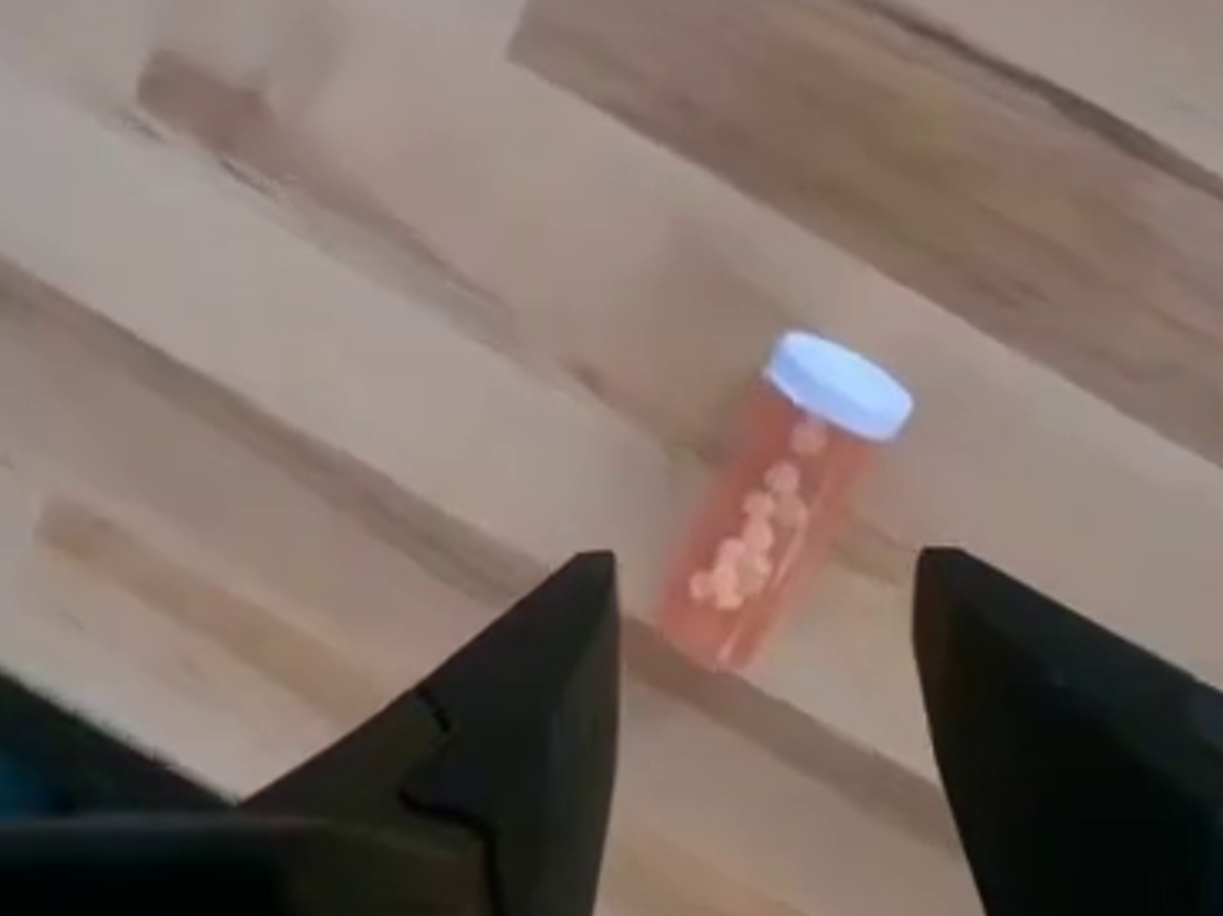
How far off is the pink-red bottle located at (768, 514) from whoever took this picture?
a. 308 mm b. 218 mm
b
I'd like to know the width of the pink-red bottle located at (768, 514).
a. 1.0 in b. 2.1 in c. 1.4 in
a
